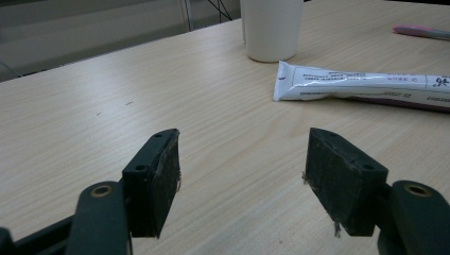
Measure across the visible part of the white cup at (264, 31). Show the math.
Actual size ≈ 7.0 cm
Opposite edges: (243, 31), (298, 31)
Size in the image = 298 − 243 = 55 px
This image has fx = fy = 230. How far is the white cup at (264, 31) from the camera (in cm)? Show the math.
Depth = focal length × actual size / size in the image = 230 × 7.0 / 55 = 29.3 cm
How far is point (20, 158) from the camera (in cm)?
19.4
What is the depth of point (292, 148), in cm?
17.8
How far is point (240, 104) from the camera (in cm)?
23.2
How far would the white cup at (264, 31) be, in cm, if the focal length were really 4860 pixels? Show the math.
Depth = focal length × actual size / size in the image = 4860 × 7.0 / 55 = 618.5 cm
